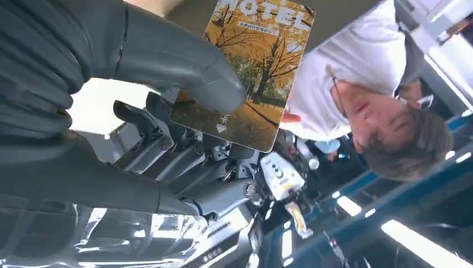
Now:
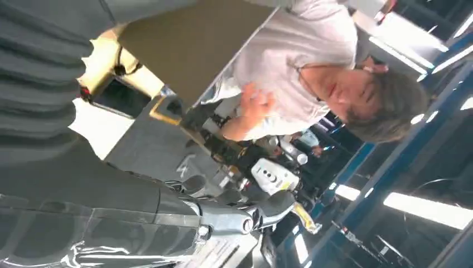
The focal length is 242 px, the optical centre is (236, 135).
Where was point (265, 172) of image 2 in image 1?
[274, 166]
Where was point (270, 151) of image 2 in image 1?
[285, 147]
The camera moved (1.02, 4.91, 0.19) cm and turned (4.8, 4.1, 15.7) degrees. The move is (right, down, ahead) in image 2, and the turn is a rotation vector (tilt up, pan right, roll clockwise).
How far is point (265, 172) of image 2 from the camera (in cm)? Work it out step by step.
Same point in image 1: (274, 166)
Lens distortion: small
Without the rotation = (274, 166) rotated by (-4.8, -4.1, -15.7) degrees = (267, 177)
Disparity in y = 177 − 172 = 5 px, too small to triangulate
Depth ≈ 212.2 cm
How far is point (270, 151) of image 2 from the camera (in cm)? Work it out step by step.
Same point in image 1: (285, 147)
Lens distortion: small
Without the rotation = (285, 147) rotated by (-4.8, -4.1, -15.7) degrees = (272, 156)
Disparity in y = 156 − 151 = 5 px, too small to triangulate
Depth ≈ 230.8 cm
